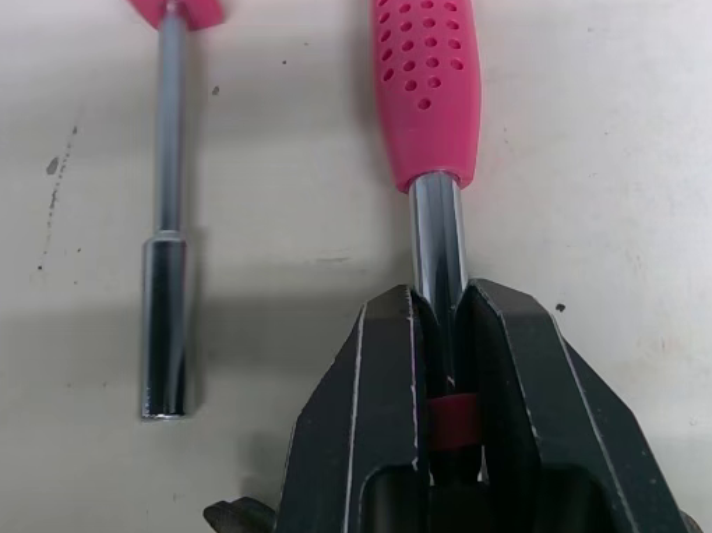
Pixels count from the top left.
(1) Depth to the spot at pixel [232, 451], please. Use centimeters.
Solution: Its depth is about 9.9 centimeters.
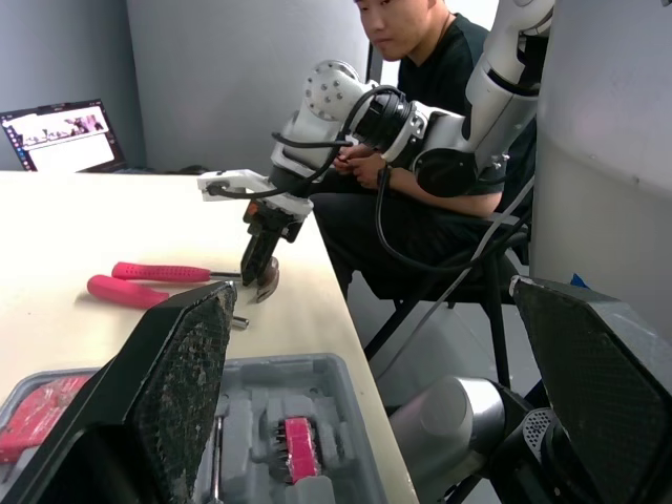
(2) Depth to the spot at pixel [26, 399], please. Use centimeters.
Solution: Its depth is about 27.4 centimeters.
